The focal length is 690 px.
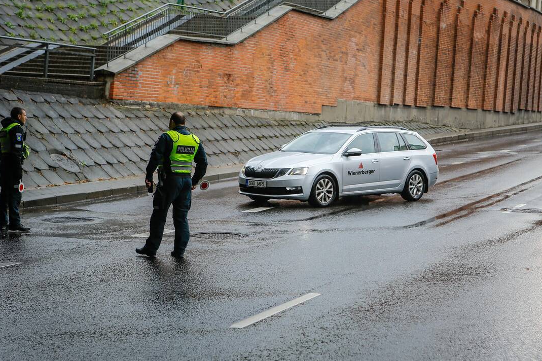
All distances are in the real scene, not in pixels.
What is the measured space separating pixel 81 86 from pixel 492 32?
31241 millimetres

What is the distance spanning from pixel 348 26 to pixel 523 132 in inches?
729

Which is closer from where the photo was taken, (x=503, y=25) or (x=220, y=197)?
(x=220, y=197)

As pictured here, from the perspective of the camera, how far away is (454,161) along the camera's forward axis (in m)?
23.2

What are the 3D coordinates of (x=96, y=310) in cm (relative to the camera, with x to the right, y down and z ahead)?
(-154, 115, 612)

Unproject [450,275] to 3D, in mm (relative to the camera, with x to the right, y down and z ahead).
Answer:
(2004, 1053, 7708)

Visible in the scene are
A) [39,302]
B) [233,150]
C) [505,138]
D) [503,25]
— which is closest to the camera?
[39,302]

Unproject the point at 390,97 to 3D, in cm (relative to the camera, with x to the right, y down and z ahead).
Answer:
(577, -402, 3341)

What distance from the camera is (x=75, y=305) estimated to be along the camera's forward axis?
20.5 ft

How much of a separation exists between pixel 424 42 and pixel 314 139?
23802mm

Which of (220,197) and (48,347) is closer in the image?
(48,347)

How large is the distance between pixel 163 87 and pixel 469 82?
1001 inches

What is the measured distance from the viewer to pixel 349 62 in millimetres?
29642

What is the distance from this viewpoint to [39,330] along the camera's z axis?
551 centimetres

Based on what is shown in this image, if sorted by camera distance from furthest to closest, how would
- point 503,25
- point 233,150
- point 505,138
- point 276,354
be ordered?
point 503,25, point 505,138, point 233,150, point 276,354

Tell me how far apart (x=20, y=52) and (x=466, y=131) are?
82.4 feet

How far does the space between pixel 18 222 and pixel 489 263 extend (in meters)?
6.66

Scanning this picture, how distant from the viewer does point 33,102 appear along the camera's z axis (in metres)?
16.9

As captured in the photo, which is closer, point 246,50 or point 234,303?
point 234,303

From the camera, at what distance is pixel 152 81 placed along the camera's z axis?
20.3m

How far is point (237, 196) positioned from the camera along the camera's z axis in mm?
15015

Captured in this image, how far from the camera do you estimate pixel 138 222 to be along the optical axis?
11.5 meters

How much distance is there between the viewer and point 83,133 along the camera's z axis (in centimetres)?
1708
